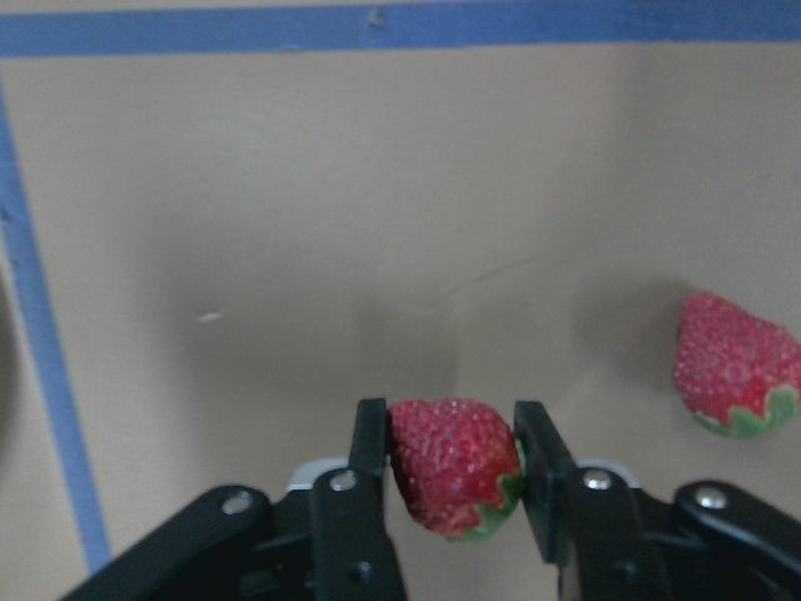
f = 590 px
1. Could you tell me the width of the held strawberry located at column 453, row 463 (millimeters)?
31 millimetres
